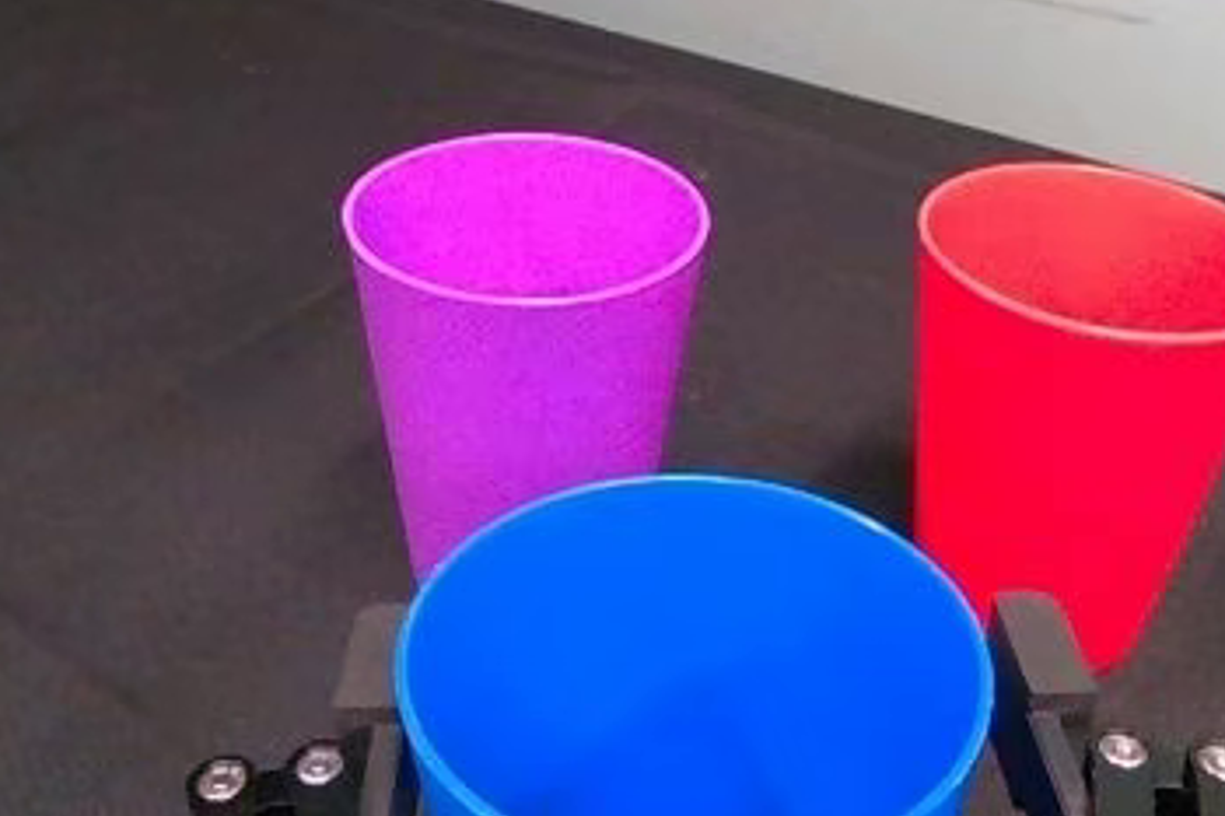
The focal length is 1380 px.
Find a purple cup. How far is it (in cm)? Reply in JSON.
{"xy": [523, 260], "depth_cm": 27.6}
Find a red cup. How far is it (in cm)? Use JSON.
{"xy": [1114, 288], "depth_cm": 27.0}
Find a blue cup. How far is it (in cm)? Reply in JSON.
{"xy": [694, 698], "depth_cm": 18.4}
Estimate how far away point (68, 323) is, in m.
0.35
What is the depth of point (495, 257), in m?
0.28
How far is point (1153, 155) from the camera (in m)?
0.75
